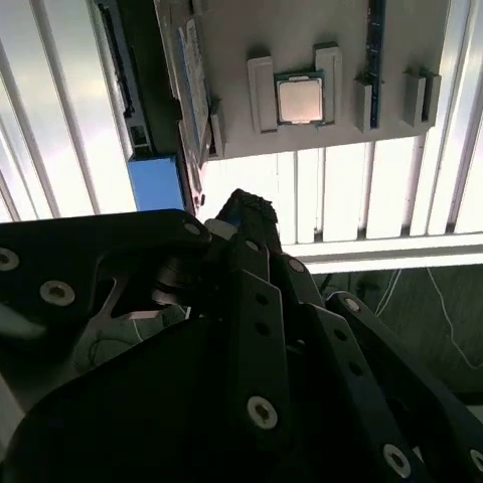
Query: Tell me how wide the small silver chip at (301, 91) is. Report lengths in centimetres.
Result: roughly 3.1 cm
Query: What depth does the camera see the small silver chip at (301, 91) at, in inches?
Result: roughly 11.3 in
